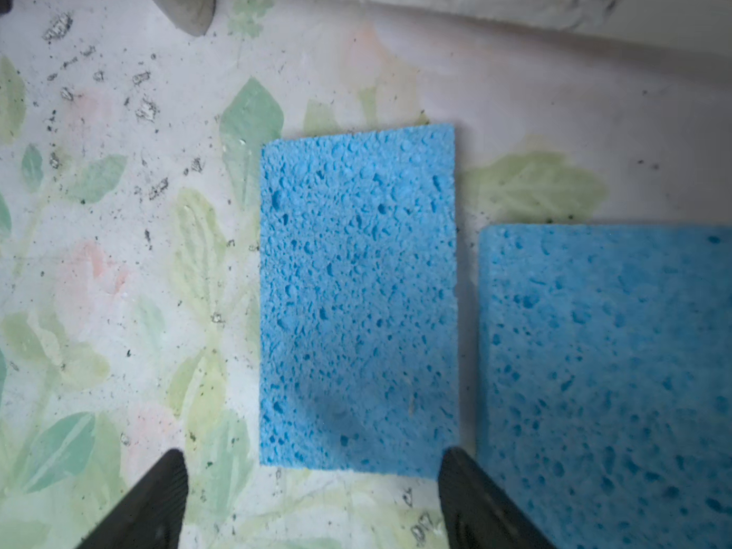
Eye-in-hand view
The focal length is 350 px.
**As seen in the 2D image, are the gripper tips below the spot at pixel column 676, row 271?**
Yes.

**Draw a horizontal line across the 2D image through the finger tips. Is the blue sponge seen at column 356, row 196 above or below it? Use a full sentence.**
The blue sponge seen at column 356, row 196 appears above the finger tips in the 2D image.

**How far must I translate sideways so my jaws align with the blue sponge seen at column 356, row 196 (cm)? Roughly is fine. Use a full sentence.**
The side-to-side move that centers the gripper on the blue sponge seen at column 356, row 196 is 2 centimetres right.

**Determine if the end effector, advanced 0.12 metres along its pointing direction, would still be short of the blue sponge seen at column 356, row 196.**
No

